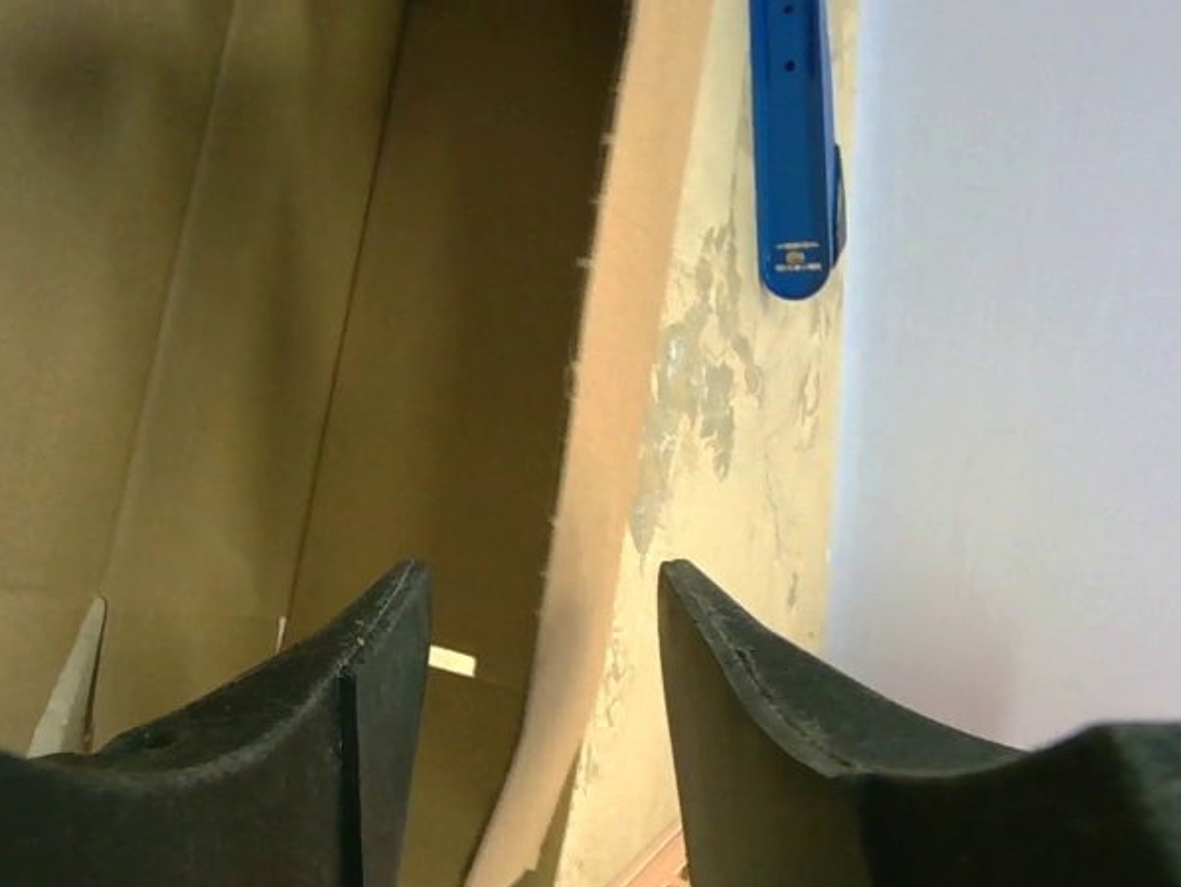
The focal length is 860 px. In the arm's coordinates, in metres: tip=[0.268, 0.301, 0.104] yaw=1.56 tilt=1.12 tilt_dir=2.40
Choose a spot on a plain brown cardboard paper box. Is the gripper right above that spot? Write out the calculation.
Plain brown cardboard paper box: at (72, 212)
Spot straight below the gripper: (542, 575)
Offset right in the image ~ -0.029 m
Offset up in the image ~ 0.067 m
Image right, in the arm's axes = (cos(yaw), sin(yaw)) = (cos(1.56), sin(1.56)) = (0.011, 1.000)
Image up, in the arm's axes = (-sin(yaw), cos(yaw)) = (-1.000, 0.011)
Move = offset right * image right + offset up * image up = -0.029 * (0.011, 1.000) + 0.067 * (-1.000, 0.011) = (-0.067, -0.028) m
Target = tip + move = (0.268, 0.301) + (-0.067, -0.028) = (0.201, 0.273) m
Length of the move = sqrt((-0.067)**2 + (-0.028)**2) = 0.073 m
Lined up (within 0.02 m)? 0.073 >= 0.02, so no
